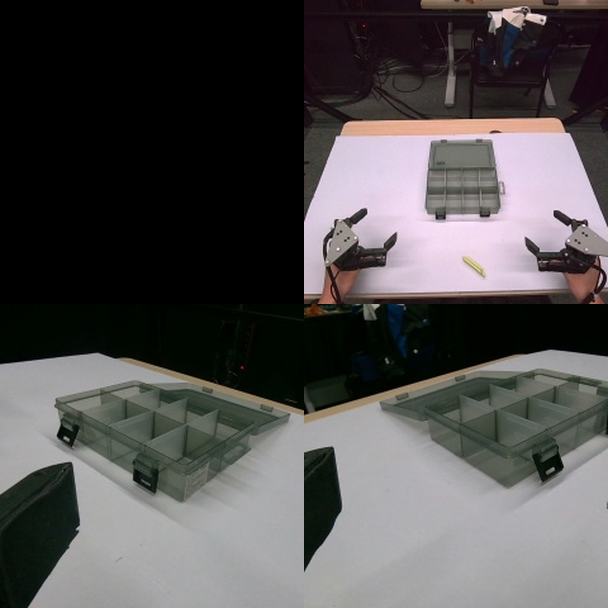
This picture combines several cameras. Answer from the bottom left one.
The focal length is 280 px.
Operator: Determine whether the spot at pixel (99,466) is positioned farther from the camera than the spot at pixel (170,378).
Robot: no
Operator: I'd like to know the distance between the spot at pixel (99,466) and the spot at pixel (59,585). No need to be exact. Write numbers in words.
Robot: five inches
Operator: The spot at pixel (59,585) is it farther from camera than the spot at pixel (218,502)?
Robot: no
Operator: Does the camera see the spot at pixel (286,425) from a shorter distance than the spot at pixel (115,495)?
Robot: no
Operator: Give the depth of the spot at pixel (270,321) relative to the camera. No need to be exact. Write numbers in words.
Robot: forty-four inches
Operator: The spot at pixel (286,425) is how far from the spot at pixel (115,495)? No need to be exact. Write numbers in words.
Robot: eleven inches
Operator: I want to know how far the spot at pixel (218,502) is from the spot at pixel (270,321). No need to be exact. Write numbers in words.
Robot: forty-five inches
